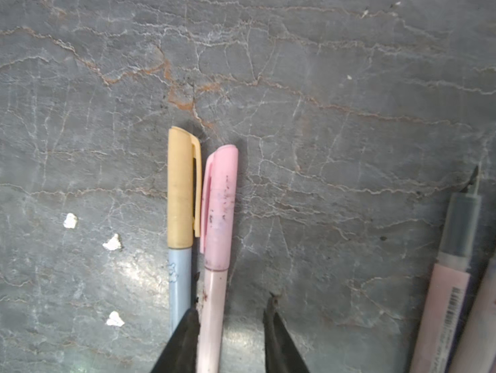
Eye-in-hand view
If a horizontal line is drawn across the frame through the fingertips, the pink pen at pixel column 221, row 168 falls above it.
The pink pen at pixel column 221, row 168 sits 111 millimeters from the camera.
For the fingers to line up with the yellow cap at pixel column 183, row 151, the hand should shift 21 millimeters left.
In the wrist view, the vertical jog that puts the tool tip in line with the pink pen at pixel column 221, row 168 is 47 millimeters up.
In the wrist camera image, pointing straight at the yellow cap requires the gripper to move up.
